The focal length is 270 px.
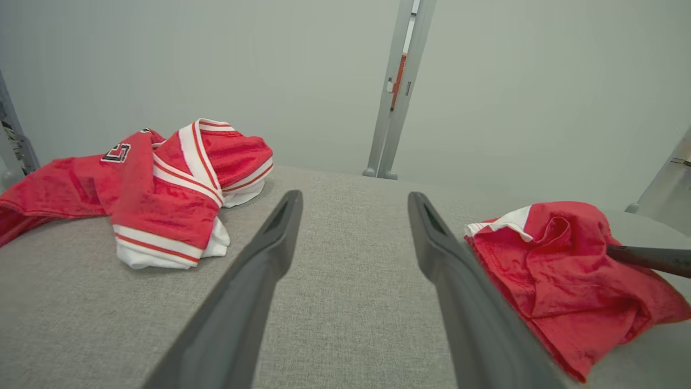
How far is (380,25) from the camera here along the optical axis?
2.062ft

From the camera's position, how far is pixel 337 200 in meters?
0.37

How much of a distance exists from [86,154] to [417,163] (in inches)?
39.00

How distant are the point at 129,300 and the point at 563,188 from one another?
1.13 meters

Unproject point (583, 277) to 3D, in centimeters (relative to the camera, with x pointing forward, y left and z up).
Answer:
(22.5, -21.4, -8.2)

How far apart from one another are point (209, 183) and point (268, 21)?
20.11 inches

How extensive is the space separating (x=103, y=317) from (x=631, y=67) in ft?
3.85

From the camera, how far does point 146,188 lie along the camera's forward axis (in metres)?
0.23

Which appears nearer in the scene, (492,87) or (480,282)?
(480,282)

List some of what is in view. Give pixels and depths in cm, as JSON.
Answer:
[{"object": "jersey", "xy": [162, 183], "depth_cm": 25.9}]

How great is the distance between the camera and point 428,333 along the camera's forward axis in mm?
217

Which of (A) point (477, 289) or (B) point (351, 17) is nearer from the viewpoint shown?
(A) point (477, 289)

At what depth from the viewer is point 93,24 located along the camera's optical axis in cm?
59.2

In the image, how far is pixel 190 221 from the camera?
0.24m

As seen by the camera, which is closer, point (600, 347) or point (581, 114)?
point (600, 347)

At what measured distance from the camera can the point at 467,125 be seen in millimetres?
752

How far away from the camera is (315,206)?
35.3 cm

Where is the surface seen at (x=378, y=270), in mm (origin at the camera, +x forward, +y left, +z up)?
(267, -35, -87)
